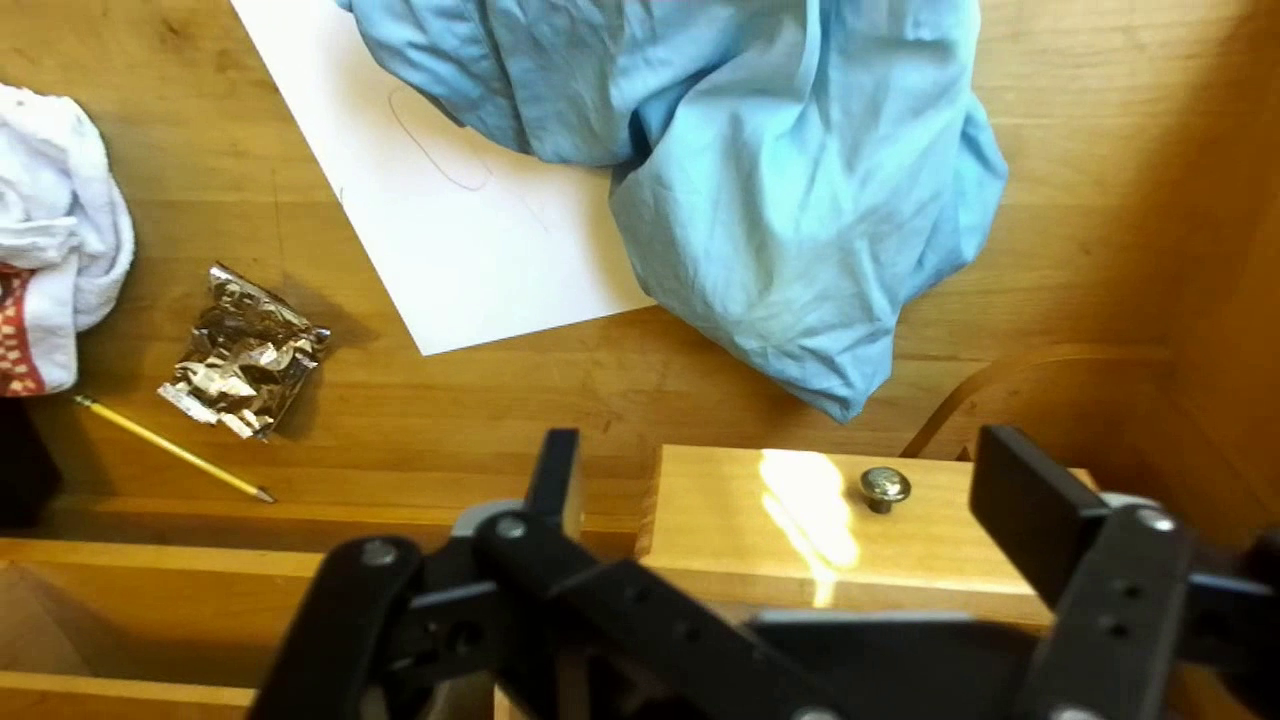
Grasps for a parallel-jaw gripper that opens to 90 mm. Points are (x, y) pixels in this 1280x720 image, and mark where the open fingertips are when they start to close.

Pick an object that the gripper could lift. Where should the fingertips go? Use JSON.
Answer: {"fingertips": [[209, 337], [316, 390]]}

